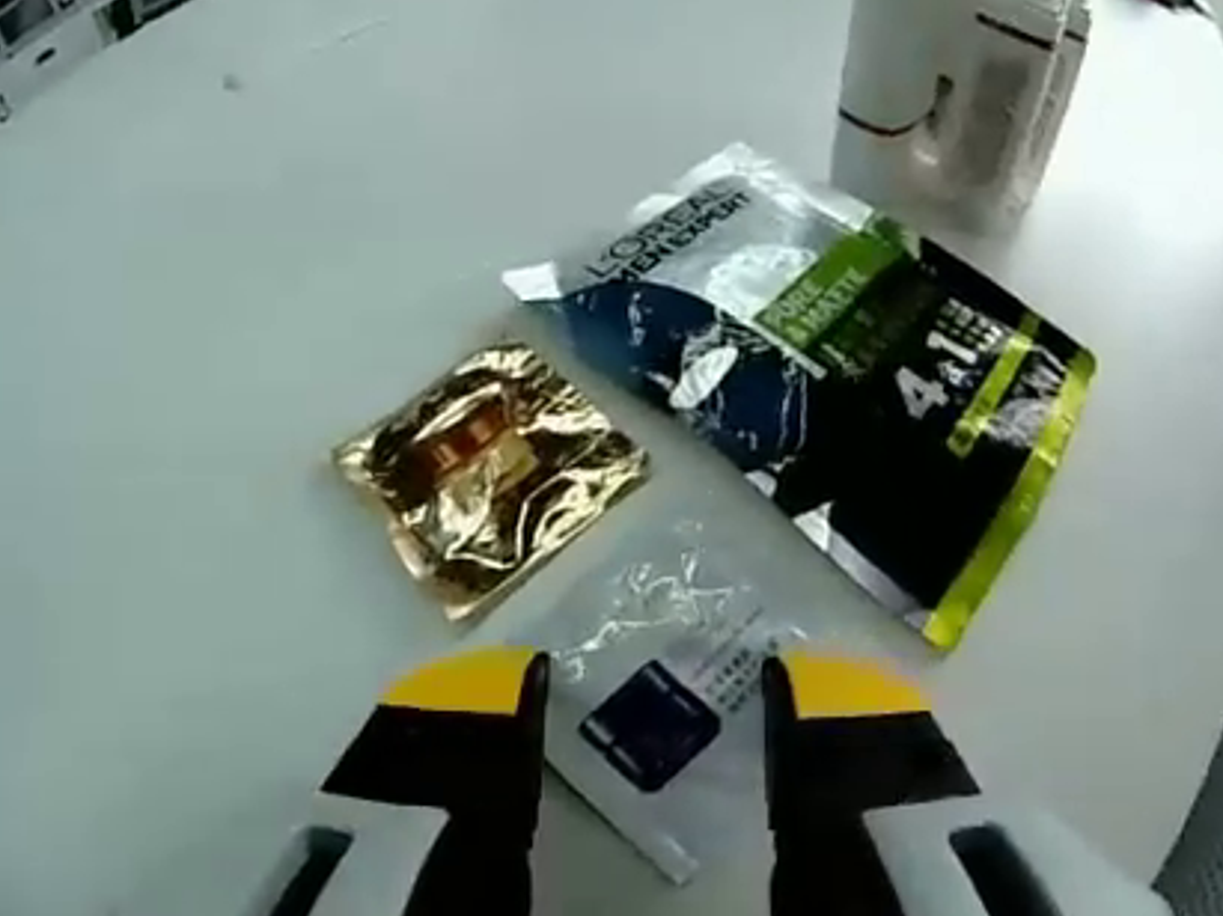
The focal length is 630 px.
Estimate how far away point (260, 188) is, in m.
0.253
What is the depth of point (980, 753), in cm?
10.4
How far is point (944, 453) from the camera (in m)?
0.148
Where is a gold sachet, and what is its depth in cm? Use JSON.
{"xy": [486, 474], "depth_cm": 15.5}
